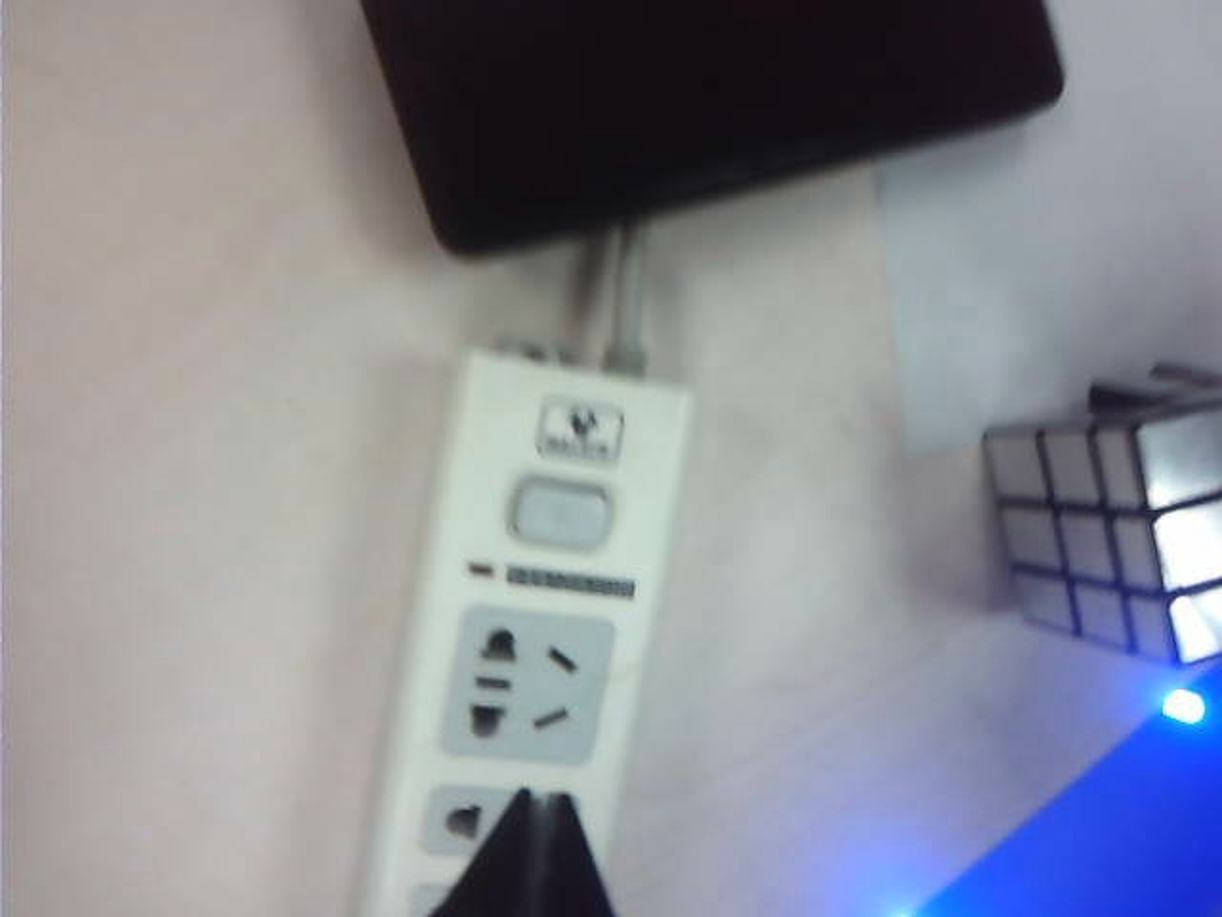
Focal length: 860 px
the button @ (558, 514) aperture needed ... 14mm
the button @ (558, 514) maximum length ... 22mm
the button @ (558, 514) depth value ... 194mm
